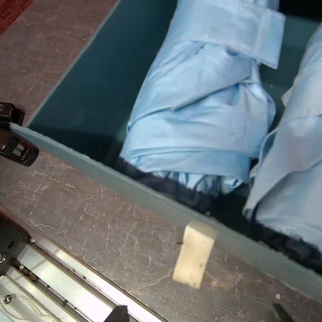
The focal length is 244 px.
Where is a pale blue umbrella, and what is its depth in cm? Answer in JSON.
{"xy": [201, 93], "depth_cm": 10.9}
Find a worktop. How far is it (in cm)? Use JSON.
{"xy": [114, 232], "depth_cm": 30.9}
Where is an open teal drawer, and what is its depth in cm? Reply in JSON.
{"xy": [92, 78], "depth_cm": 13.9}
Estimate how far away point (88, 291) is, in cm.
28.9
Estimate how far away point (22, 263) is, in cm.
31.4
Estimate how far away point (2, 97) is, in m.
0.436
